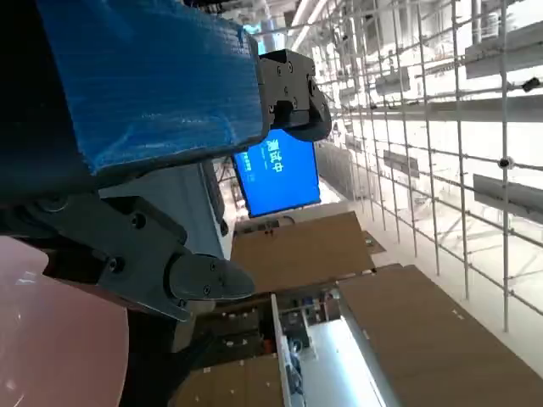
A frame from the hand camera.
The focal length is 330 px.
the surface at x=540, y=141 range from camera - 252.7 cm
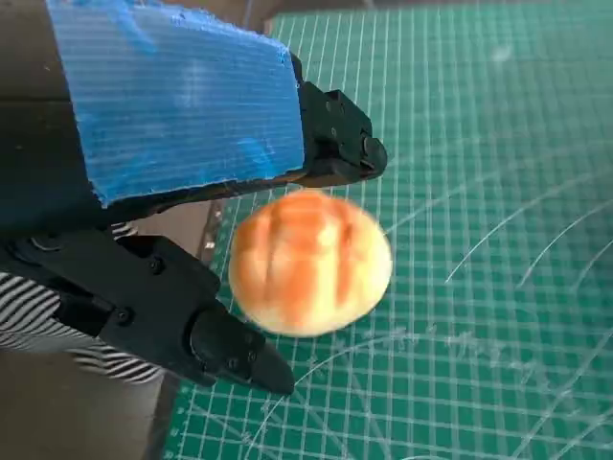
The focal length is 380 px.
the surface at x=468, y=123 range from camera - 23.6 cm
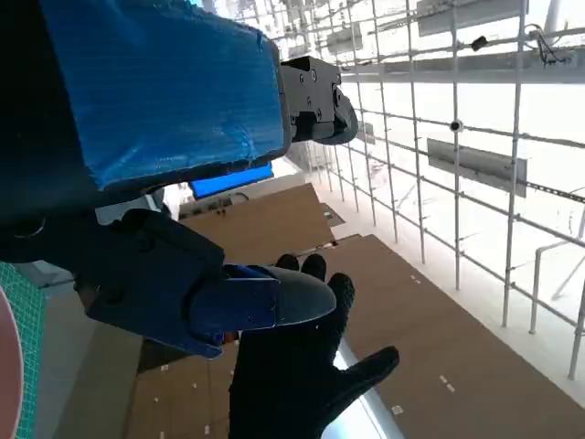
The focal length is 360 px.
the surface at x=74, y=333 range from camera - 211.9 cm
